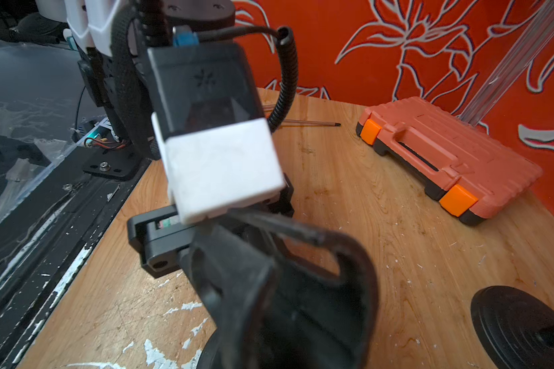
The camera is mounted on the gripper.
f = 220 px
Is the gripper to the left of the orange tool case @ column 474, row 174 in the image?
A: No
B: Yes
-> B
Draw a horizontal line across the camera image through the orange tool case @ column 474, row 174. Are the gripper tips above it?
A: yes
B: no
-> B
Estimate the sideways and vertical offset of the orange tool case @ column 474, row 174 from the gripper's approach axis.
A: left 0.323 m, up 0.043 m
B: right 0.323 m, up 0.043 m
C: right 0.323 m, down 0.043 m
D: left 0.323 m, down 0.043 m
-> C
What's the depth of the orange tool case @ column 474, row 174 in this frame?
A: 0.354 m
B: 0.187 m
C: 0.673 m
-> A
